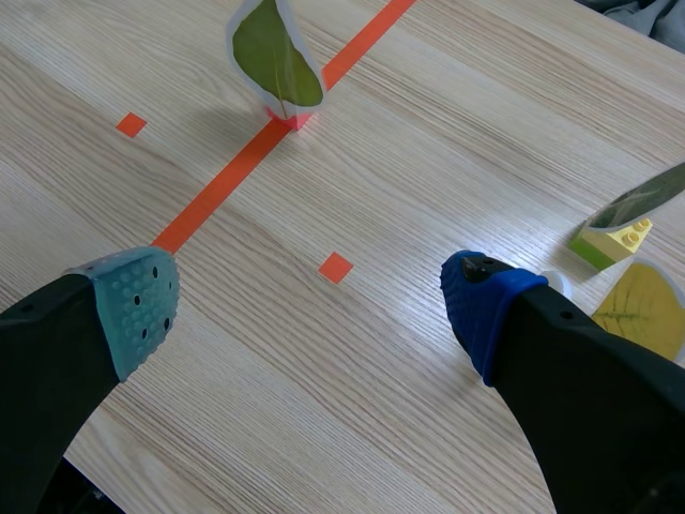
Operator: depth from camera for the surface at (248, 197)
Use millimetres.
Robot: 349 millimetres
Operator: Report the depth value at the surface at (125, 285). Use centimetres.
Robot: 10.3 centimetres
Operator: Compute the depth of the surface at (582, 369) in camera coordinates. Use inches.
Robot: 2.9 inches
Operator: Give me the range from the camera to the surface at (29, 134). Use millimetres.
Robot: 353 millimetres
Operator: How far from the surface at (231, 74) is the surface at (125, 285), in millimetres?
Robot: 346 millimetres
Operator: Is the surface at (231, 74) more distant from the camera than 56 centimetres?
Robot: no
